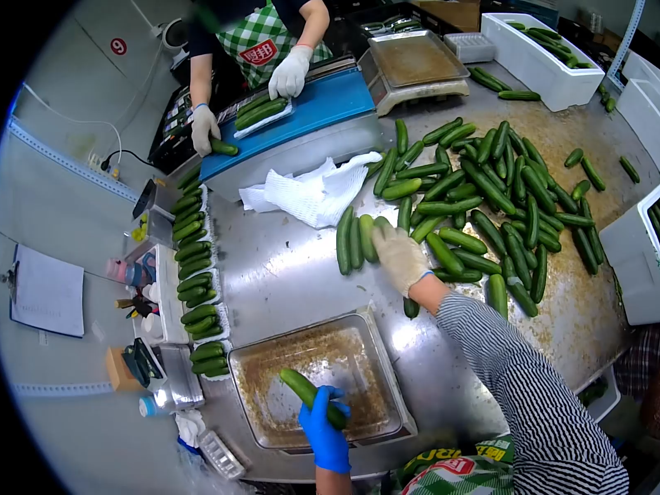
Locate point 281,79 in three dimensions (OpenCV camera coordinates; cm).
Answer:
(-13.3, -40.5, 51.0)

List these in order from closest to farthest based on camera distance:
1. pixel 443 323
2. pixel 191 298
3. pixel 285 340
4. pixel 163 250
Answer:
pixel 443 323 < pixel 285 340 < pixel 191 298 < pixel 163 250

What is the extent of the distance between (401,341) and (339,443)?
27.1 cm

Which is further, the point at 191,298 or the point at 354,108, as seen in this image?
the point at 191,298

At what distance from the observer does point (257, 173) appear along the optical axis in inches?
25.38

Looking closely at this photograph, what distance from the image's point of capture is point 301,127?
21.25 inches

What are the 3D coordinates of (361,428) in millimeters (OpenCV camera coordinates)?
(44, 335, 377)

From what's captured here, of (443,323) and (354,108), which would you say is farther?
(354,108)

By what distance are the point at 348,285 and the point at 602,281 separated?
68.9 centimetres

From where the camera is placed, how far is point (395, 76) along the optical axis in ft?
1.944

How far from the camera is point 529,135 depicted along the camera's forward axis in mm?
522

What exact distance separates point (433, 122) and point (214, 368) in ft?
3.073

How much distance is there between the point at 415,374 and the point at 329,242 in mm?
375

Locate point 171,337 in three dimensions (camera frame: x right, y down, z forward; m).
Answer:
(-0.490, 0.262, 0.618)

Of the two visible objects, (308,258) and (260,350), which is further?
(308,258)

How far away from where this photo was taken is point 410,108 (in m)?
0.668

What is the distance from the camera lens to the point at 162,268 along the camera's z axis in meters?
0.701

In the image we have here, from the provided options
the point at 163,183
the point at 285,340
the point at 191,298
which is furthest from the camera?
the point at 163,183

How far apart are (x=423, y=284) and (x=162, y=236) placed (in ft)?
2.824

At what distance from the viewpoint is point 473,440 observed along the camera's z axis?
0.385 metres

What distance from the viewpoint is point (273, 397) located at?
1.475ft

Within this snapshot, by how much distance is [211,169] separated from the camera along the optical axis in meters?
0.612

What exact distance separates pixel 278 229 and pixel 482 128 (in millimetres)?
653
